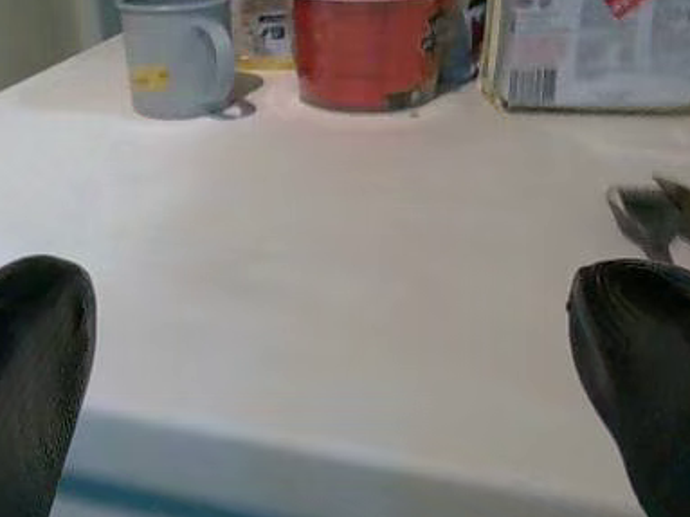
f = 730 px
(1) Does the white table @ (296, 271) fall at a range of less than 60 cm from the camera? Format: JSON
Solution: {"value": true}
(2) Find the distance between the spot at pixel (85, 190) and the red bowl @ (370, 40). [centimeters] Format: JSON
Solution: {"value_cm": 21.0}
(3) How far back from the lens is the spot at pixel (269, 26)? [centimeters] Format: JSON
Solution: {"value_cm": 60.1}
